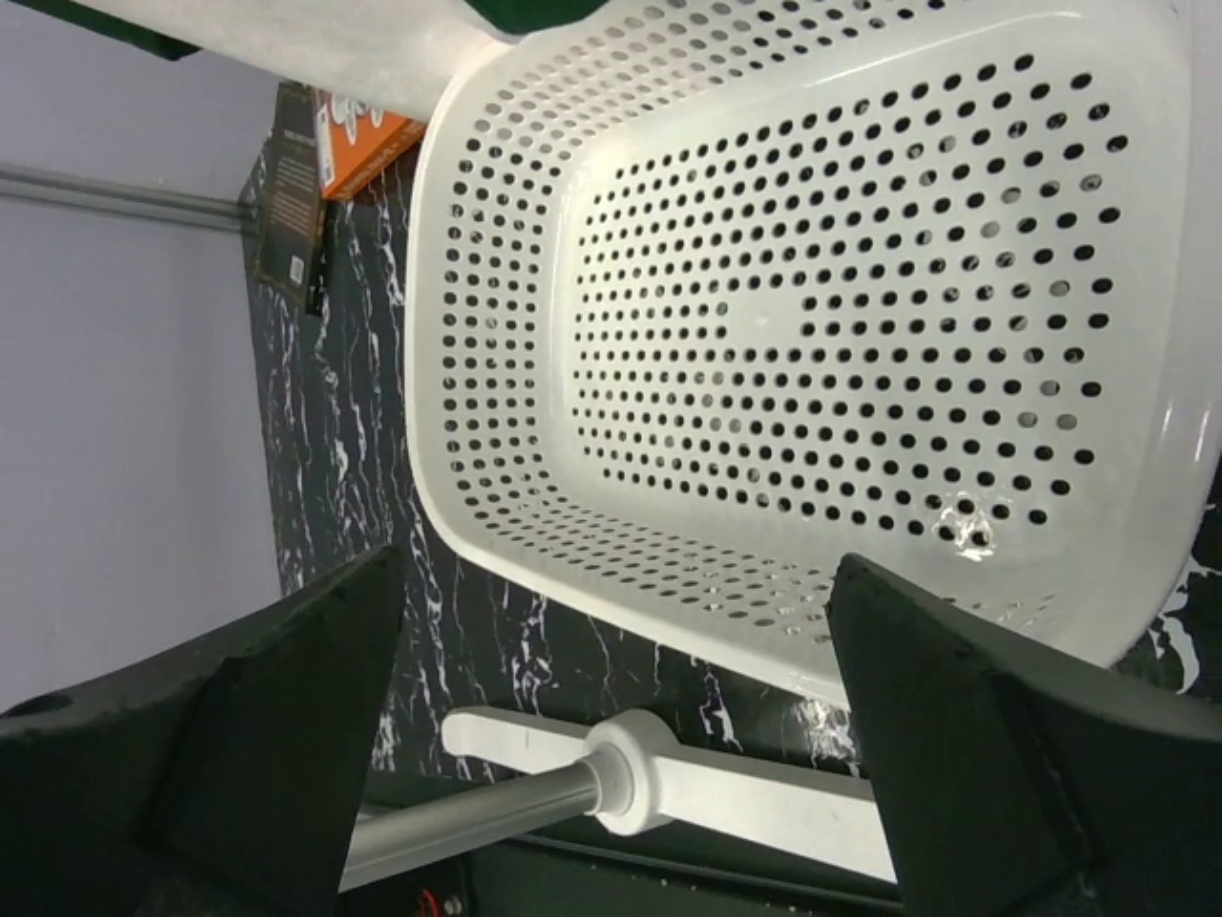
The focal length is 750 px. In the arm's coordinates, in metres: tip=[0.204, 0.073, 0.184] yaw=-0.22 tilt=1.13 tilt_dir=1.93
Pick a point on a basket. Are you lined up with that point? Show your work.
Basket: pixel (791, 285)
Spot straight below the gripper: (986, 516)
Error right in the image ≈ -0.079 m
Error up in the image ≈ 0.094 m
Image right, in the arm's axes = (cos(yaw), sin(yaw)) = (cos(-0.22), sin(-0.22)) = (0.976, -0.218)
Image up, in the arm's axes = (-sin(yaw), cos(yaw)) = (0.218, 0.976)
Move = error right * image right + error up * image up = -0.079 * (0.976, -0.218) + 0.094 * (0.218, 0.976) = (-0.057, 0.109) m
Target = tip + move = (0.204, 0.073) + (-0.057, 0.109) = (0.147, 0.182) m
Distance to move = sqrt((-0.057)^2 + 0.109^2) = 0.123 m
Lined up (within 0.02 m)? 0.123 >= 0.02, so no
